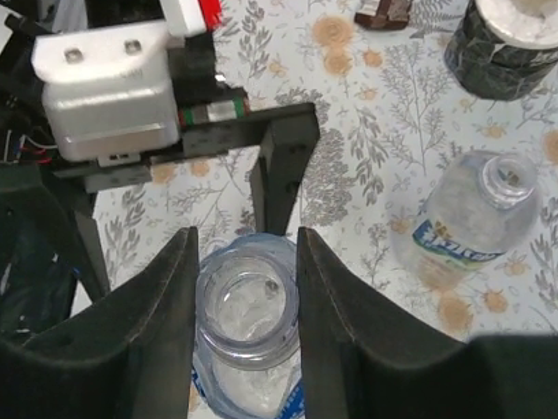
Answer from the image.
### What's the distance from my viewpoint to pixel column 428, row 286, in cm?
50.0

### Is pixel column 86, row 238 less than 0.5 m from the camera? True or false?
true

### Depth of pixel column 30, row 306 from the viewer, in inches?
19.8

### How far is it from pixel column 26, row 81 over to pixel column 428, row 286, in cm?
39.4

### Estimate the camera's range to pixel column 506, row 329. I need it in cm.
48.6

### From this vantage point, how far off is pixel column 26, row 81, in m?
0.429

